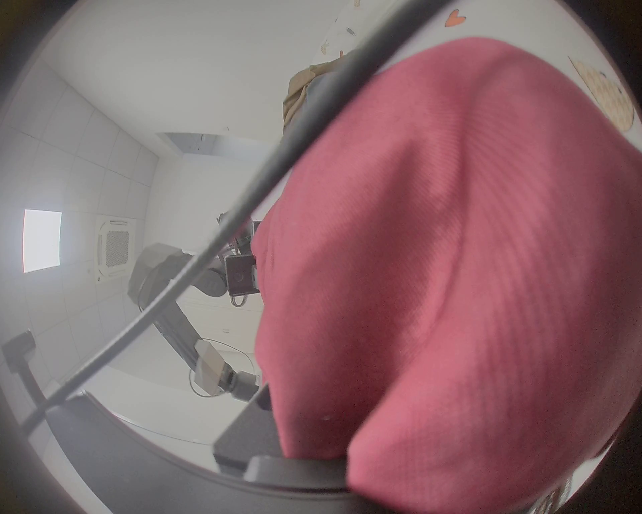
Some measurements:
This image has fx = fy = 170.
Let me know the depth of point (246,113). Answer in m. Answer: 1.33
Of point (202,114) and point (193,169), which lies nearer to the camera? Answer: point (202,114)
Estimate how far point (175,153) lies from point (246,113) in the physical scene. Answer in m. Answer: 1.97
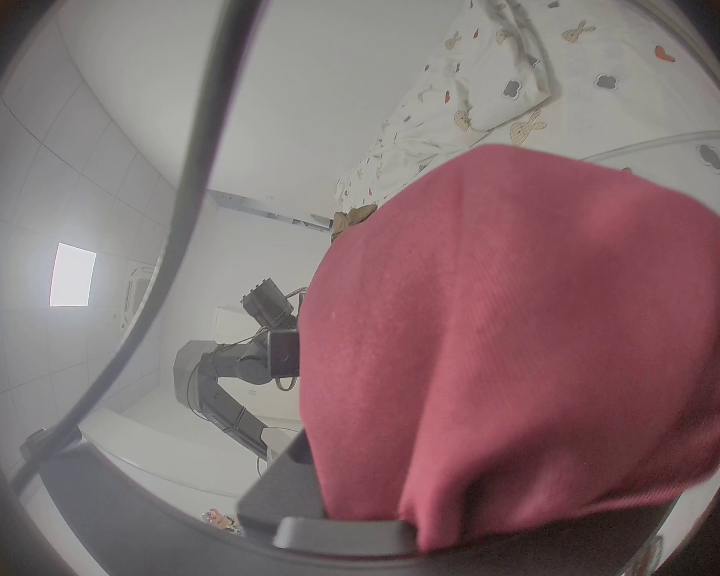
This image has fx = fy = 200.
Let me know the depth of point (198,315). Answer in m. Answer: 2.79
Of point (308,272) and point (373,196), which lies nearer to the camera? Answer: point (373,196)
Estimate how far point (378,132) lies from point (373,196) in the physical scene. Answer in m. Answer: 0.44
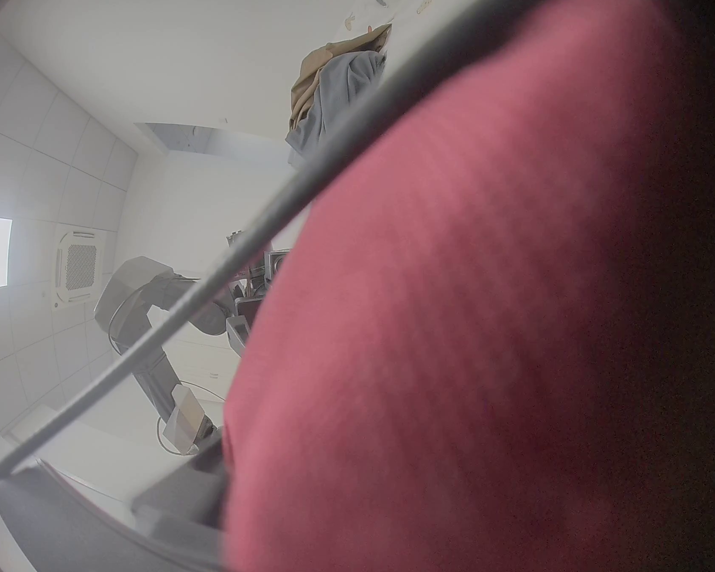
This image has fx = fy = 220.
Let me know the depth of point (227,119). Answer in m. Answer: 1.51
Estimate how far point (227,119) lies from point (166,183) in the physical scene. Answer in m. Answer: 1.53
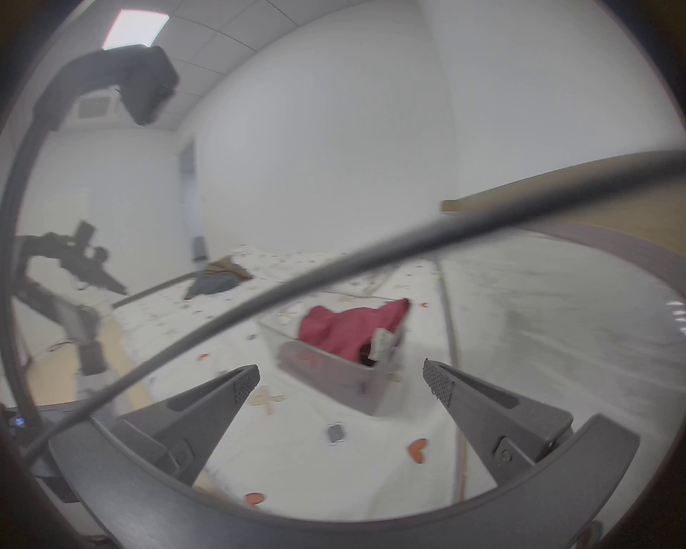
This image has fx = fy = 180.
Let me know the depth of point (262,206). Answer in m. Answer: 1.76
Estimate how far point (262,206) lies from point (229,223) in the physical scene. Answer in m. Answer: 0.66
